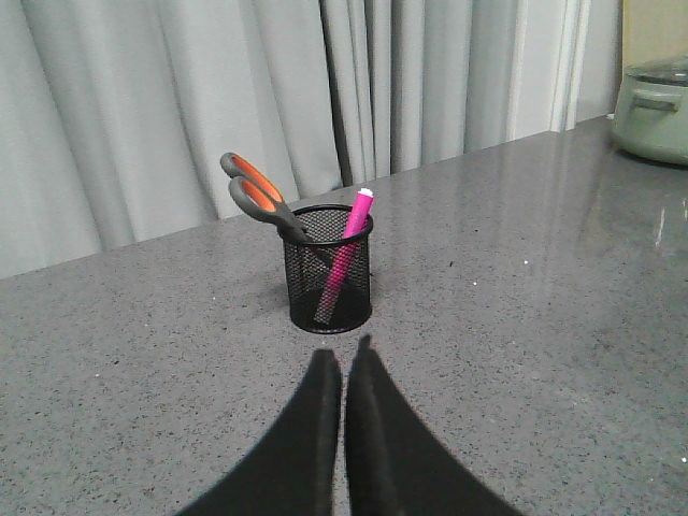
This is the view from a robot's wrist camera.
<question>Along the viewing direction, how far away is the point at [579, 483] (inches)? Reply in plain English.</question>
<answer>Somewhere near 13.4 in.</answer>
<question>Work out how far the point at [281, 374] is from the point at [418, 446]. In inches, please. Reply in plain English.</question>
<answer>I'd say 15.1 in.</answer>
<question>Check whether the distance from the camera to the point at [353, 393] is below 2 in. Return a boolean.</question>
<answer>False</answer>
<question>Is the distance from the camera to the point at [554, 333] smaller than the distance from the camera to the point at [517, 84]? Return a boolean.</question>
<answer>True</answer>
